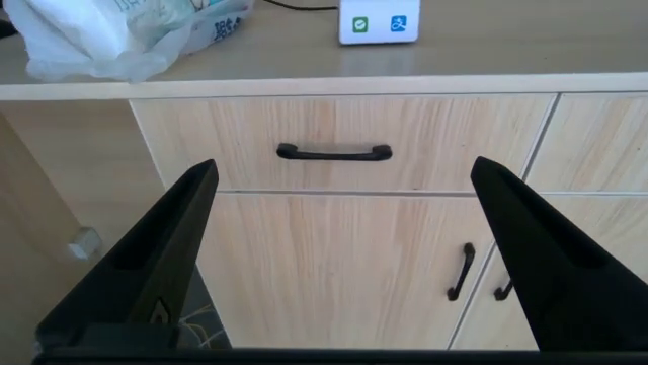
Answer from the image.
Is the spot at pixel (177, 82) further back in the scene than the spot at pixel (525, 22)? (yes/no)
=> No
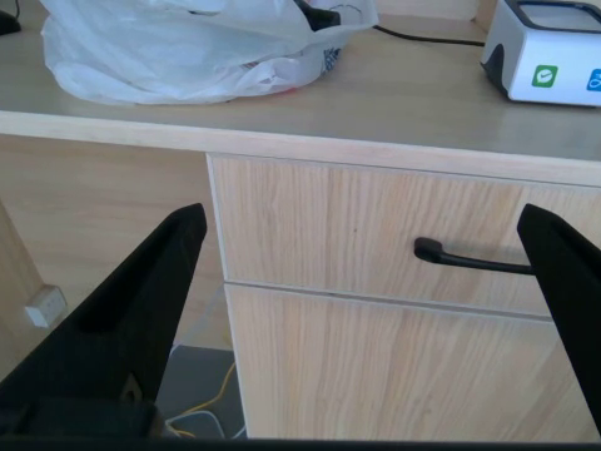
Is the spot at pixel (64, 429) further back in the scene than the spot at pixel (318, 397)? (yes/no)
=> No
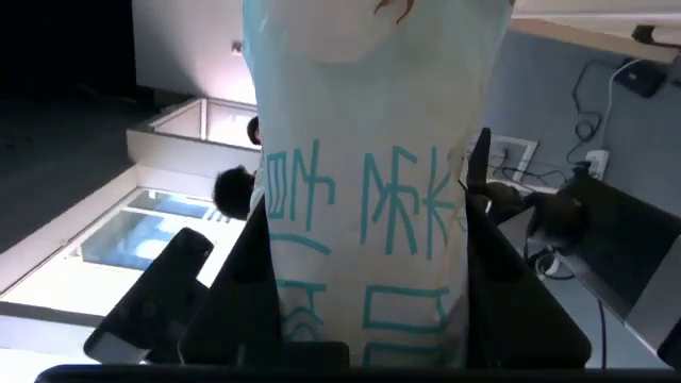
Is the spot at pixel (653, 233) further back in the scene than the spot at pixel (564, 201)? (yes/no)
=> No
